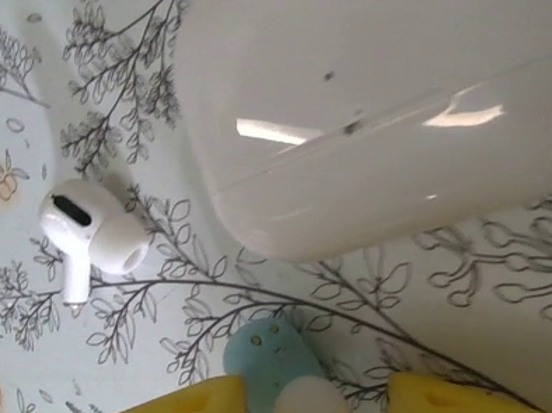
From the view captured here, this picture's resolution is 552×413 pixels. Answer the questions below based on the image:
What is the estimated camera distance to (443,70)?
0.059 metres

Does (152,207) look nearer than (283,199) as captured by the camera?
No

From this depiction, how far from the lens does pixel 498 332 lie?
82 millimetres

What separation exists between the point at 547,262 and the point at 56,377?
128 mm

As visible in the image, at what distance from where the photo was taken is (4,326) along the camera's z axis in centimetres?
15.9

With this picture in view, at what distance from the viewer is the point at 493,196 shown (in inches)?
2.50

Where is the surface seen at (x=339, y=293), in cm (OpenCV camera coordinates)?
(1.1, 1.5, 9.7)

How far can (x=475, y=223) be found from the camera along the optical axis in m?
0.081

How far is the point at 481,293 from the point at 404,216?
25mm

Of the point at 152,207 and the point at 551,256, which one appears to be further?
the point at 152,207

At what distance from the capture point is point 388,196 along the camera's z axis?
0.067m

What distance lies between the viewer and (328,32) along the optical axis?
6.6 cm

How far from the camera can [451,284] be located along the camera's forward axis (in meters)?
0.085

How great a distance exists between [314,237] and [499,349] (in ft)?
0.115

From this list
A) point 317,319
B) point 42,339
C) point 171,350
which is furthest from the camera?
point 42,339

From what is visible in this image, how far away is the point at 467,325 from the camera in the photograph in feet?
0.279

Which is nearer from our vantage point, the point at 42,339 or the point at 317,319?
the point at 317,319

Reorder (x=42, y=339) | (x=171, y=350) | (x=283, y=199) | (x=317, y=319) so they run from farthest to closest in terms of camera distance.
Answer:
1. (x=42, y=339)
2. (x=171, y=350)
3. (x=317, y=319)
4. (x=283, y=199)

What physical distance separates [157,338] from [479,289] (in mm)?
74

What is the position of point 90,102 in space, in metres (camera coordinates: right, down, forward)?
(-0.040, -0.023, 0.122)

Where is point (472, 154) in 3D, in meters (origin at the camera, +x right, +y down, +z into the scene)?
(0.022, -0.006, 0.060)

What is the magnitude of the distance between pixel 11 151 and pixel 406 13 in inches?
4.52
